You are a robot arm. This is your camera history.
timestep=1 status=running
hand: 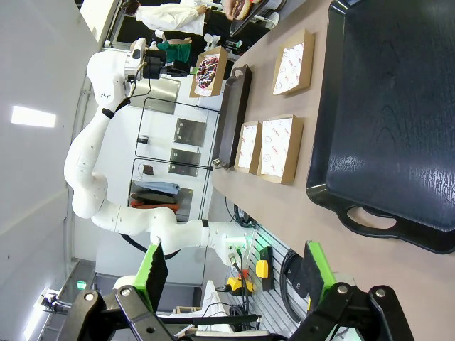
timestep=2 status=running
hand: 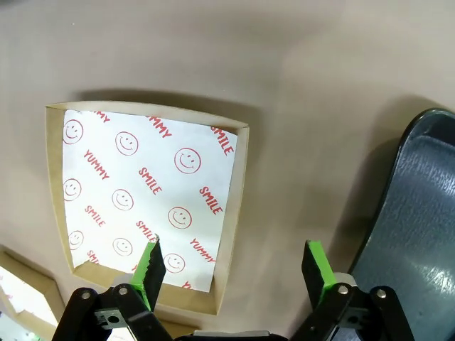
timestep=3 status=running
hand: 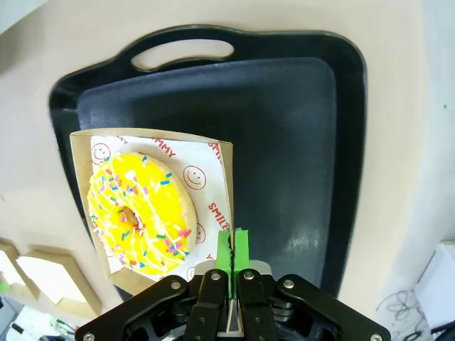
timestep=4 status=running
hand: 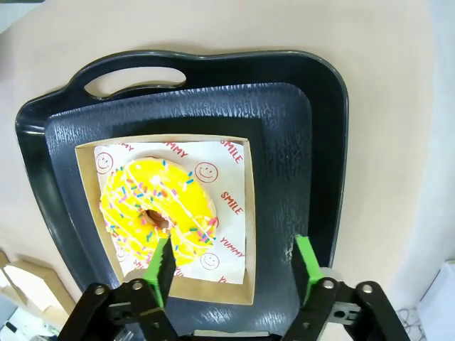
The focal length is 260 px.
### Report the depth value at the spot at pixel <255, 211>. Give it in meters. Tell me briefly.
0.20 m.

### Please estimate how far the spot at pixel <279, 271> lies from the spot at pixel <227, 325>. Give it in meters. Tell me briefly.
Somewhere around 0.12 m.

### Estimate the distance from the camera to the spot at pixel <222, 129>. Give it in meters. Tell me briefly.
Depth: 0.18 m.

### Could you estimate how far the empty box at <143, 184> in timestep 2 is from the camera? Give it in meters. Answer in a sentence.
It's 0.17 m away.

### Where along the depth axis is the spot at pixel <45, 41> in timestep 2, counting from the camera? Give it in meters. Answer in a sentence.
It's about 0.14 m away.

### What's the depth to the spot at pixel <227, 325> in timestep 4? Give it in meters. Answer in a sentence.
It's about 0.28 m away.

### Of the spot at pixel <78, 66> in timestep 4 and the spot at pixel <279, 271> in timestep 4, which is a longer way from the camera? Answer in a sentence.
The spot at pixel <279, 271> in timestep 4 is further.

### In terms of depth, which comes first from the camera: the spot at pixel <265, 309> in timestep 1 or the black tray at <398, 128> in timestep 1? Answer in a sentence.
It looks like the black tray at <398, 128> in timestep 1 is nearer.

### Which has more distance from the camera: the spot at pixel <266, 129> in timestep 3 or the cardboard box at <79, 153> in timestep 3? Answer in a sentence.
The spot at pixel <266, 129> in timestep 3 is further away.

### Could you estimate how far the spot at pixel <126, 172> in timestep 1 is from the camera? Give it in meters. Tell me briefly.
4.06 m.

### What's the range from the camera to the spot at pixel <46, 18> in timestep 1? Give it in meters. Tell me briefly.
Around 1.75 m.

